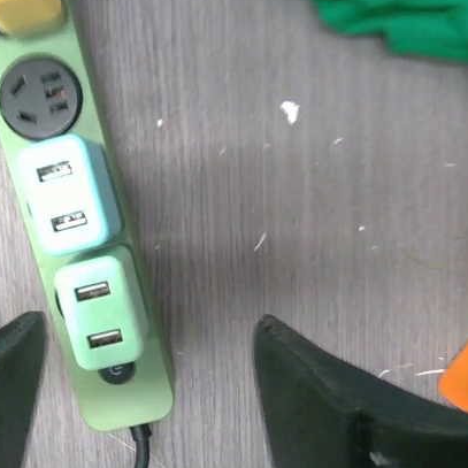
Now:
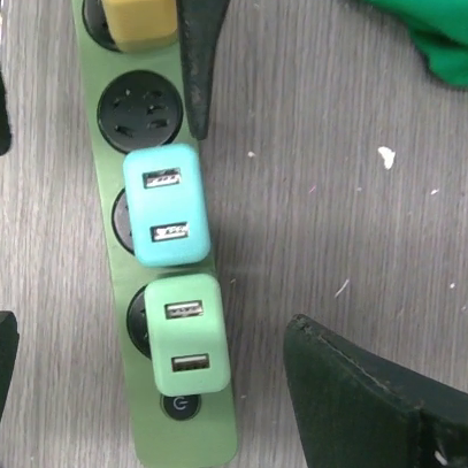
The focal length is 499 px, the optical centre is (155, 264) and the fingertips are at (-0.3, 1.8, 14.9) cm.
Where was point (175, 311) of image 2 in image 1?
[84, 294]
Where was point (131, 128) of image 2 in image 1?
[33, 113]
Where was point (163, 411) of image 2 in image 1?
[102, 377]
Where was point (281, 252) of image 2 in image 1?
[199, 215]
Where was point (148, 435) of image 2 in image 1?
[91, 400]
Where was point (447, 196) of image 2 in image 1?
[350, 143]
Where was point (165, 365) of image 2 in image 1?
[82, 343]
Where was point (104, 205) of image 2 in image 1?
[18, 192]
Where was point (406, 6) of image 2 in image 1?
out of view
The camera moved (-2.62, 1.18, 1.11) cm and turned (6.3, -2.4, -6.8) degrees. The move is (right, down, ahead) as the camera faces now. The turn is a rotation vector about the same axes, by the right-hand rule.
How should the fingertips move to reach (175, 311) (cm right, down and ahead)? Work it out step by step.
Same point in image 1: (84, 294)
Lens distortion: small
With the camera's turn undone = (84, 294) rotated by (-6.3, 2.4, 6.8) degrees = (98, 342)
Disparity in x = 98 - 175 = -77 px
Pixels from centre = 98 - 155 = -57 px
Depth = (focal length * move right - pixels from centre * move ahead) / disparity = (499 * (-2.62) - (-57) * 1.11) / (-77) = (-1307.38 - (-63.27)) / (-77) = -1244.11 / (-77) = 16.2 cm
Right of the camera = (x - centre x) * depth / focal length = (175 - 155) * 16.2 / 499 = 0.6 cm
Down from the camera = (y - centre y) * depth / focal length = (311 - 264) * 16.2 / 499 = 1.5 cm
From the fingertips = (right, down, depth) - fingertips = (0.6, 1.5, 16.2) - (-0.3, 1.8, 14.9) = (0.9, -0.3, 1.3) cm
Between the fingers? maybe
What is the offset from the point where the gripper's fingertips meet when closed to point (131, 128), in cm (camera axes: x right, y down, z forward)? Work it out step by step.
Same point in image 1: (33, 113)
Lens distortion: small
With the camera's turn undone = (33, 113) rotated by (-6.3, 2.4, 6.8) degrees = (73, 161)
Disparity in x = 73 - 131 = -58 px
Pixels from centre = 73 - 155 = -82 px
Depth = (focal length * move right - pixels from centre * move ahead) / disparity = (499 * (-2.62) - (-82) * 1.11) / (-58) = (-1307.38 - (-91.02)) / (-58) = -1216.36 / (-58) = 21.0 cm
Right of the camera = (x - centre x) * depth / focal length = (131 - 155) * 21.0 / 499 = -1.0 cm
Down from the camera = (y - centre y) * depth / focal length = (128 - 264) * 21.0 / 499 = -5.7 cm
From the fingertips = (right, down, depth) - fingertips = (-1.0, -5.7, 21.0) - (-0.3, 1.8, 14.9) = (-0.7, -7.5, 6.1) cm
Between the fingers? no
